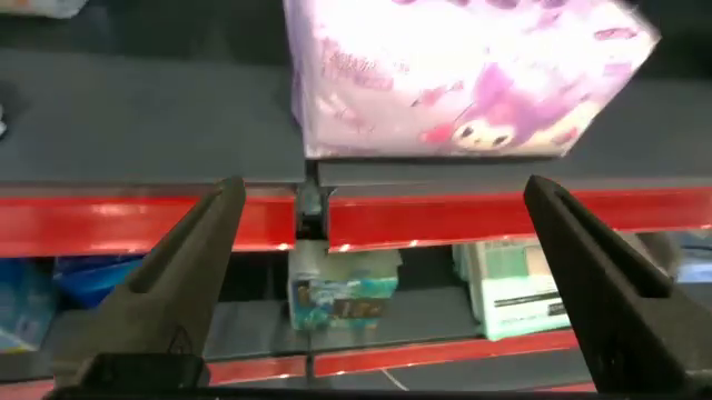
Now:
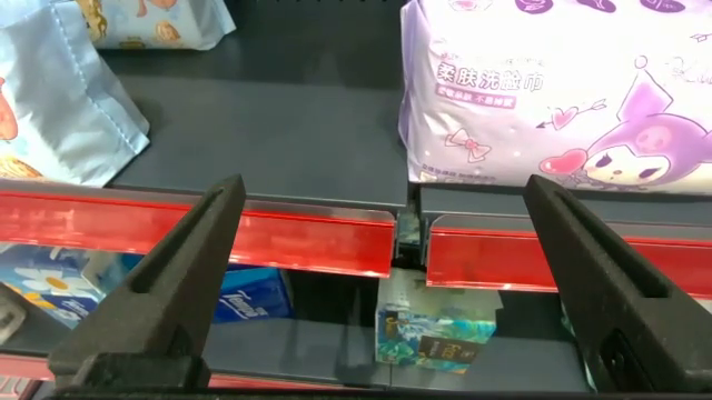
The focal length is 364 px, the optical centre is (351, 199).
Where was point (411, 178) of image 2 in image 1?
[307, 154]
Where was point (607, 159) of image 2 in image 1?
[469, 130]
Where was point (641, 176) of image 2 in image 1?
[494, 143]
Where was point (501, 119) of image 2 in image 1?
[380, 99]
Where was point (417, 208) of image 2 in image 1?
[316, 182]
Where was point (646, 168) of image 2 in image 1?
[498, 136]
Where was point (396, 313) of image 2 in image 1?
[307, 282]
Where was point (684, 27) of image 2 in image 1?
[517, 22]
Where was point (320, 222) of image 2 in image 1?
hidden
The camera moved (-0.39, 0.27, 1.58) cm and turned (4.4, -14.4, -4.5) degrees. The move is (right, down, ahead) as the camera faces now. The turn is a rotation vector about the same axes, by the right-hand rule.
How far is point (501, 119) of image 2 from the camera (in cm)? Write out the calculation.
Same point in image 1: (380, 99)
Lens distortion: small
Corrected for the turn = (380, 99) rotated by (-4.4, 14.4, 4.5) degrees = (482, 130)
Parallax in x = 482 - 501 = -19 px
Pixels from centre = 482 - 351 = 131 px
Depth = (focal length * move right - pixels from centre * move ahead) / parallax = (364 * (-0.39) - 131 * 1.58) / (-19) = (-141.96 - 206.98) / (-19) = -348.94 / (-19) = 18.4 cm
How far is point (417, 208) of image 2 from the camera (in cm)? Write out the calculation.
Same point in image 1: (316, 182)
Lens distortion: small
Corrected for the turn = (316, 182) rotated by (-4.4, 14.4, 4.5) degrees = (408, 211)
Parallax in x = 408 - 417 = -9 px, too small to triangulate
Depth by eye: about 23.4 cm
